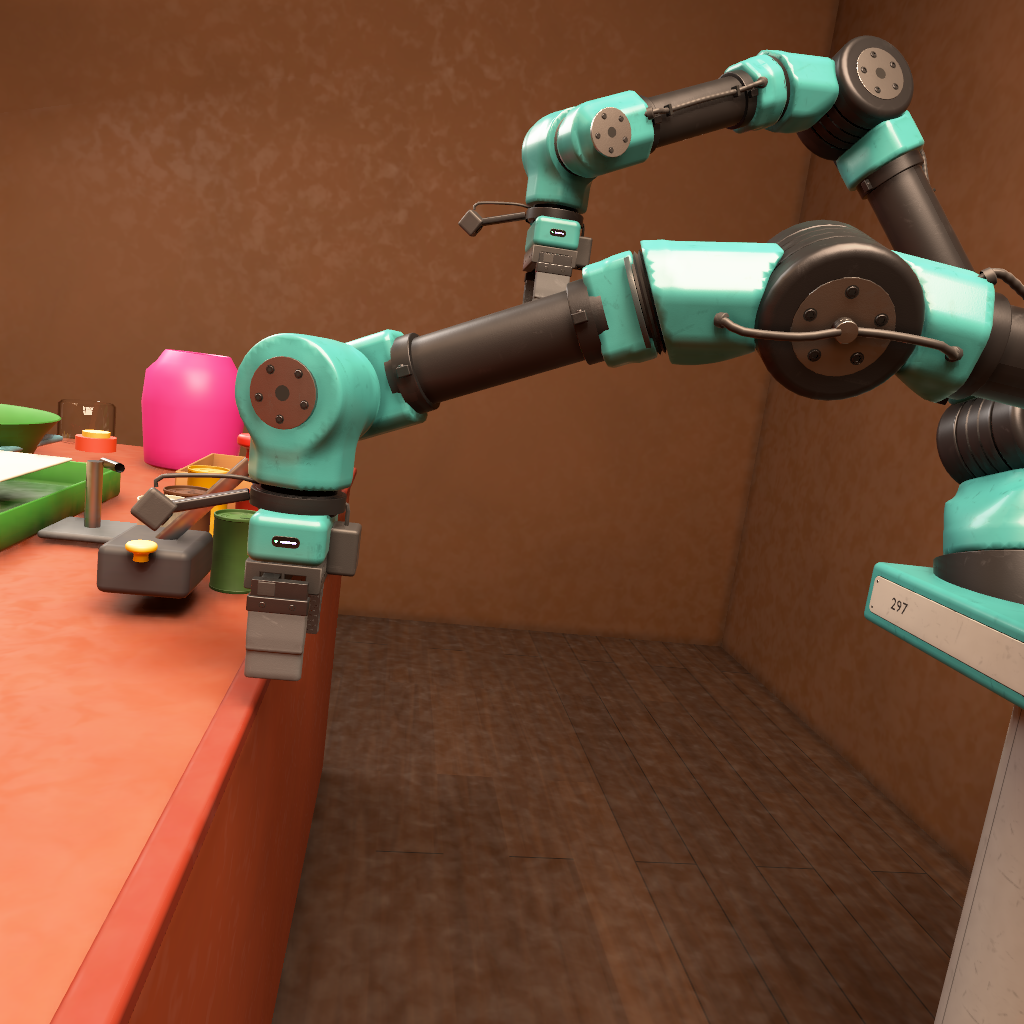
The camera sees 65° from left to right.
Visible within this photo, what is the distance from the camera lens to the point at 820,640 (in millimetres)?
2622

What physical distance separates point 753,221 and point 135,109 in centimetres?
223.0

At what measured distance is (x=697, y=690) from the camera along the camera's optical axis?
2826 mm

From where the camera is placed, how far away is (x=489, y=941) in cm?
144.5

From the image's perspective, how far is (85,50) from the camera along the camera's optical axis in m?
2.665

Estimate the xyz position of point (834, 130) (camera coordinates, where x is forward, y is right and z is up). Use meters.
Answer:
(1.003, 0.402, 0.476)

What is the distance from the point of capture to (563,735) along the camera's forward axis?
2.325m

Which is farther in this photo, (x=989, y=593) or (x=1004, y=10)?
(x=1004, y=10)

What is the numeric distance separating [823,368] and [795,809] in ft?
5.979

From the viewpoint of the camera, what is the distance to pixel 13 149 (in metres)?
2.691

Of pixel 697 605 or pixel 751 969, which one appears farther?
pixel 697 605

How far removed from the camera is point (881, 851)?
75.82 inches

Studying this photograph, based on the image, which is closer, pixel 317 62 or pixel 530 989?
pixel 530 989

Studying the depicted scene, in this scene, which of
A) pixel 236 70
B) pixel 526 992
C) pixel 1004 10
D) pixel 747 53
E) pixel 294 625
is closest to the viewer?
pixel 294 625

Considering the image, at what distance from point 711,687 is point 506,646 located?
75.7 cm

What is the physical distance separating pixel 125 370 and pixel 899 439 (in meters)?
2.570

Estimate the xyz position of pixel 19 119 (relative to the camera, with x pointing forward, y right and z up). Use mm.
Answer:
(2677, -1639, 1306)

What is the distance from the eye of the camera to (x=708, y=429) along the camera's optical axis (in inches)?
125.45

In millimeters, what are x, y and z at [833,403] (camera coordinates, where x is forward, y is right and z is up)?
(2696, 1078, 364)

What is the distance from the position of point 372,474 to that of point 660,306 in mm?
2569

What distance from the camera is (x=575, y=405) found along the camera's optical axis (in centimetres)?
309.9

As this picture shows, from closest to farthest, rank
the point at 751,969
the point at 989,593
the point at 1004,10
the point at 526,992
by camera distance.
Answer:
the point at 989,593
the point at 526,992
the point at 751,969
the point at 1004,10

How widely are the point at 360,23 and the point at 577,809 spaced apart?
2616 millimetres
